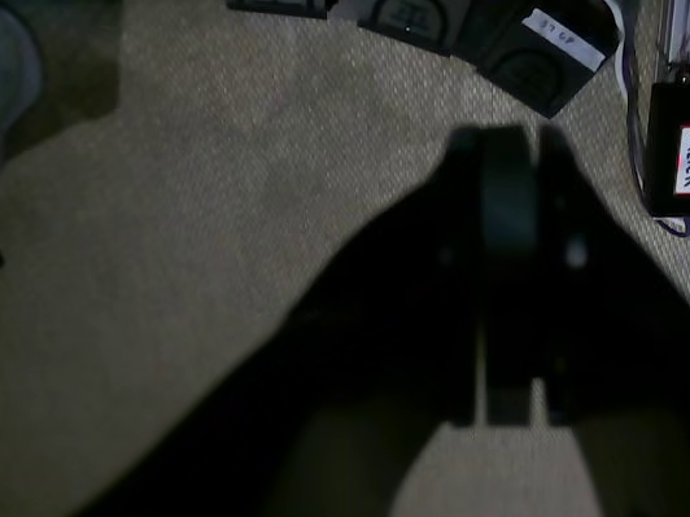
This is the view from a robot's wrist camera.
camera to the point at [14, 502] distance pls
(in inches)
51.7
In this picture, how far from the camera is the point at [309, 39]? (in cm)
75.7
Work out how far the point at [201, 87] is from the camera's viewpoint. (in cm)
81.7
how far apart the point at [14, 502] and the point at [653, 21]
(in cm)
123.2
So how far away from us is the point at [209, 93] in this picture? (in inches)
32.2
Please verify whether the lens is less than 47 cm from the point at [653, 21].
no
